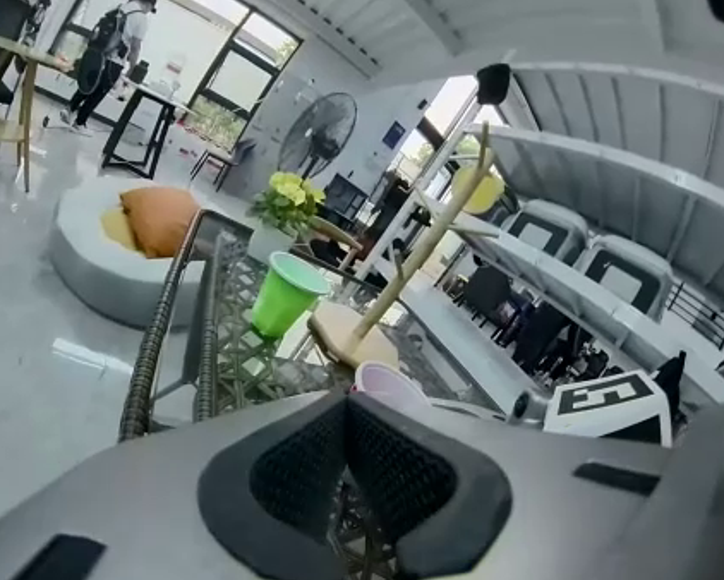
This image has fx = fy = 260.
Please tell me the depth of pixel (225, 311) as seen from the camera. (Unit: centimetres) ~27.3cm
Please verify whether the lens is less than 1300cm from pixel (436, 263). yes
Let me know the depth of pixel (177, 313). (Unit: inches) ~8.4in
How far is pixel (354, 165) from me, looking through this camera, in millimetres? ~4038mm
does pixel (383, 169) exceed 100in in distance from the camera yes
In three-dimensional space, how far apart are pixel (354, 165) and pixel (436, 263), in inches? ~112.5in
